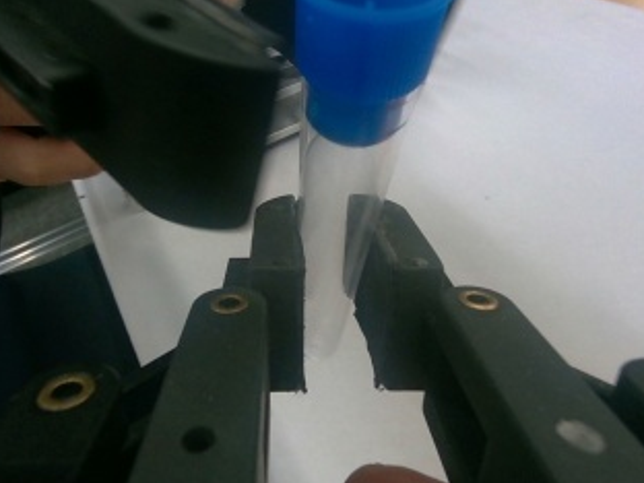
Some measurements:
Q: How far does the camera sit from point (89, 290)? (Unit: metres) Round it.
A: 0.31 m.
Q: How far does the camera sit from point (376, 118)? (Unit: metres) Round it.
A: 0.06 m.
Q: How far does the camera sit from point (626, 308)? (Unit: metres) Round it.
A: 0.22 m.
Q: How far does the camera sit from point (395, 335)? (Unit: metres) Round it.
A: 0.08 m.
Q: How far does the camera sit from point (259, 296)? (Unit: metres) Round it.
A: 0.07 m.
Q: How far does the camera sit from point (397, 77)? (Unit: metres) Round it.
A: 0.06 m.
